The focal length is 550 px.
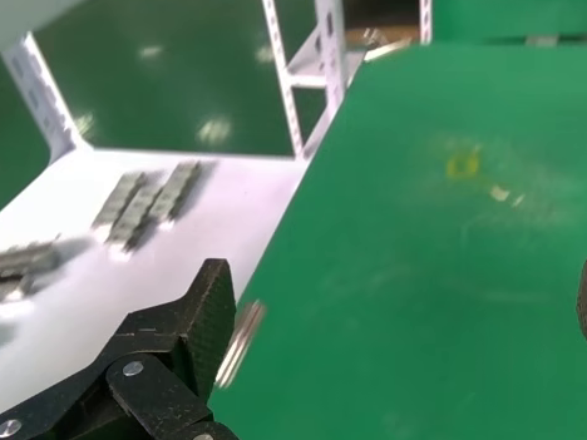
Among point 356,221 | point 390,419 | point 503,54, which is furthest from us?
point 503,54

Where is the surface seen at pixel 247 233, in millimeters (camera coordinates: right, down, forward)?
(-51, 17, 643)

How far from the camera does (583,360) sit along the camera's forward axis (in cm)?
34.0

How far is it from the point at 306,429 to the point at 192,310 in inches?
9.62

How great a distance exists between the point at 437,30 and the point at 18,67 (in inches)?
34.17

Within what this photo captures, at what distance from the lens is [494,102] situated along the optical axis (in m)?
0.600

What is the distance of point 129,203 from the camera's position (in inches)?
27.77

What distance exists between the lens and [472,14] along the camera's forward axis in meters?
1.207

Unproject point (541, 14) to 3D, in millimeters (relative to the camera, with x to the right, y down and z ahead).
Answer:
(555, -463, 1173)

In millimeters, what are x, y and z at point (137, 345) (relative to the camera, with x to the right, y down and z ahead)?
(-32, 26, 119)

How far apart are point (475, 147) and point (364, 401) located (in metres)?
0.305

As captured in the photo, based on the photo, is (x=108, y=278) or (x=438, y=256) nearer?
(x=438, y=256)

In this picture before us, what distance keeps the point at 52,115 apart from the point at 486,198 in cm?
61.4

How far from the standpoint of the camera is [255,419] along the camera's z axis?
356 mm

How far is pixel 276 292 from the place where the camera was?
1.430ft

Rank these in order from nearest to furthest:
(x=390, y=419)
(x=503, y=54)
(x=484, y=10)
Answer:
(x=390, y=419) < (x=503, y=54) < (x=484, y=10)

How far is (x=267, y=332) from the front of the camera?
407mm

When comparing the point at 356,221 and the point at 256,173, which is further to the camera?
the point at 256,173

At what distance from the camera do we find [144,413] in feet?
0.314

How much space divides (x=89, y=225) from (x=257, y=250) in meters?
0.221

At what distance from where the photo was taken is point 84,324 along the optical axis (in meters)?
0.571

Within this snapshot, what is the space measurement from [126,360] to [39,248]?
0.589 meters

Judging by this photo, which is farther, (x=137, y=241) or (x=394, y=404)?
(x=137, y=241)
